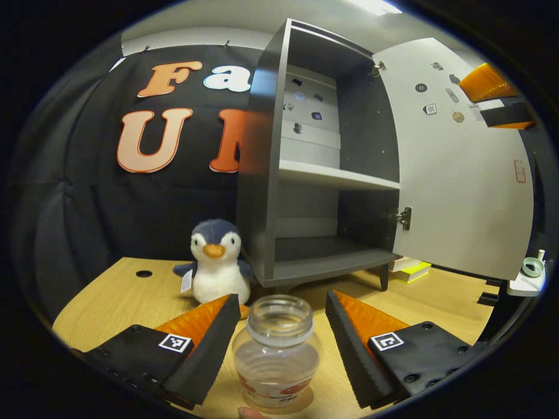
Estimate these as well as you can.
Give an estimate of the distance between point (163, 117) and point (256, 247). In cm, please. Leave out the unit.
69.6

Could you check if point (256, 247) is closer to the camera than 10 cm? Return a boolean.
False

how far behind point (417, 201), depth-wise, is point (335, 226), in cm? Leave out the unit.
28.9

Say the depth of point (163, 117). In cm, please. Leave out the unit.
55.7

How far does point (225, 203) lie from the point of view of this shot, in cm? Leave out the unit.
67.5

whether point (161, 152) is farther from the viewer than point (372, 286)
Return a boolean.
True

